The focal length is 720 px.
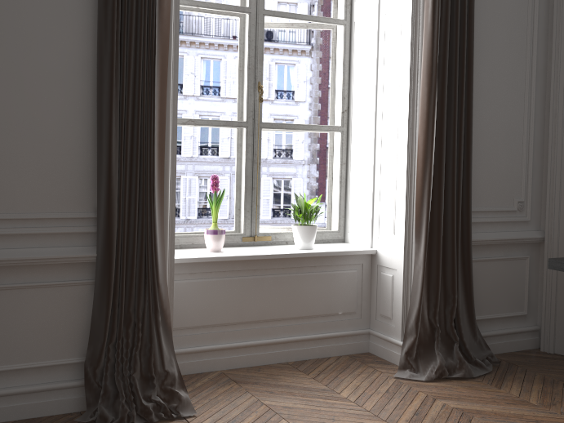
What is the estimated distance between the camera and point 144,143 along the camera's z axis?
359 cm

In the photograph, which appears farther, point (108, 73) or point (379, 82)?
point (379, 82)

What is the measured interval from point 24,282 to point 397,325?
2.26 m

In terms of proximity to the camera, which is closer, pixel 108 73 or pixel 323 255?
pixel 108 73

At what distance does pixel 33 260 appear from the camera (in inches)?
136

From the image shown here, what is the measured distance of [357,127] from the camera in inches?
193

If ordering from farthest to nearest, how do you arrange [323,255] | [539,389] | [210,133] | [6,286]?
[210,133]
[323,255]
[539,389]
[6,286]

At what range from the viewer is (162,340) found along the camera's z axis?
11.9 feet

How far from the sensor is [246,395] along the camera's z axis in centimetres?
392

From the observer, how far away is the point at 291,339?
179 inches

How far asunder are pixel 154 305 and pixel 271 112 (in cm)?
443

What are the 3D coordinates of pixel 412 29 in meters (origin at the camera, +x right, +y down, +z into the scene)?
(0.80, -1.12, 4.38)

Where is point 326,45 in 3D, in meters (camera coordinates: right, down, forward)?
(0.49, -1.82, 7.82)

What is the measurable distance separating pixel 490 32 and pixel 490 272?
1.59 meters

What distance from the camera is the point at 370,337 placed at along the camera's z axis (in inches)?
189

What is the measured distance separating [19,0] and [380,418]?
267cm

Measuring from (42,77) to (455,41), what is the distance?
2419 millimetres

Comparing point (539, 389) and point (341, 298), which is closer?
point (539, 389)

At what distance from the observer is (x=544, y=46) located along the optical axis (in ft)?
16.0

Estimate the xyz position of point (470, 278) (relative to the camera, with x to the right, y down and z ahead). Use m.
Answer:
(1.19, 0.42, 4.55)

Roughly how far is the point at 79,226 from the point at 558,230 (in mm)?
3116

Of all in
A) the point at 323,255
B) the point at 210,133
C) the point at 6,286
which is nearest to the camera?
the point at 6,286

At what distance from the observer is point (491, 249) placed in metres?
4.81
